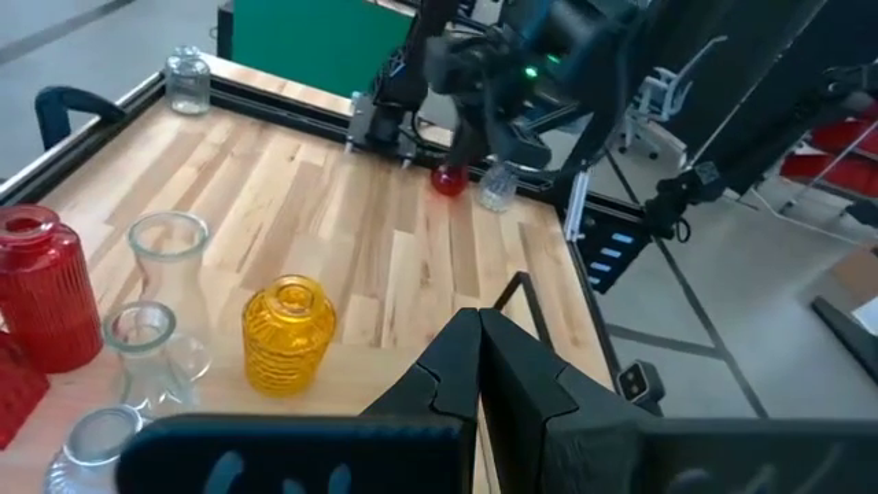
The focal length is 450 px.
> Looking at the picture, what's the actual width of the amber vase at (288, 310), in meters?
0.067 m
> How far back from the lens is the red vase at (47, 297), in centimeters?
29.2 cm
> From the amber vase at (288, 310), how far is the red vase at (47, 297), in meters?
0.153 m
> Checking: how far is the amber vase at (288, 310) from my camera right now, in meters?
0.334 m
